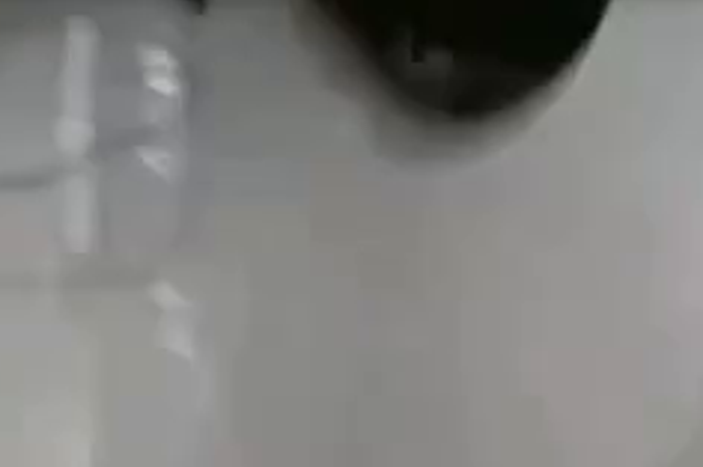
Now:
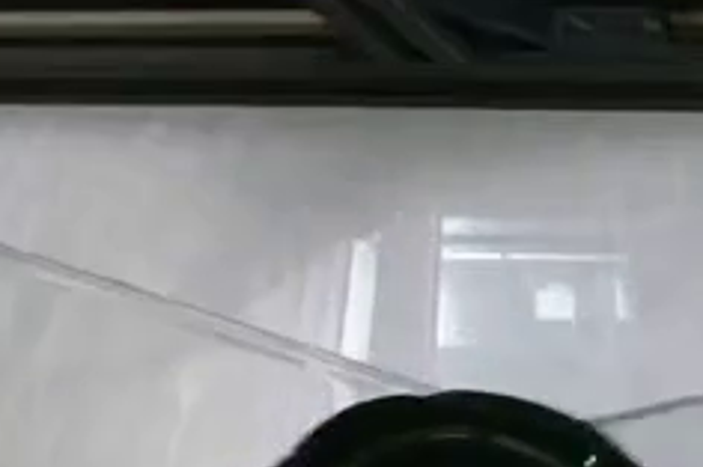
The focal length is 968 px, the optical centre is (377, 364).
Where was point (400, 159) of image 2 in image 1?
out of view
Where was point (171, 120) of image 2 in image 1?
out of view
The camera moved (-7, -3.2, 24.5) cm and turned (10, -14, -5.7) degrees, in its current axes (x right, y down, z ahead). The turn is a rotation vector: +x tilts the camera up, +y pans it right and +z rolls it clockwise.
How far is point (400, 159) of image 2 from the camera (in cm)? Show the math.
In image 1: out of view, so can't triangulate
Depth ≈ 29.7 cm
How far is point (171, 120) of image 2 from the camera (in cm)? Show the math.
In image 1: out of view, so can't triangulate
Depth ≈ 31.6 cm
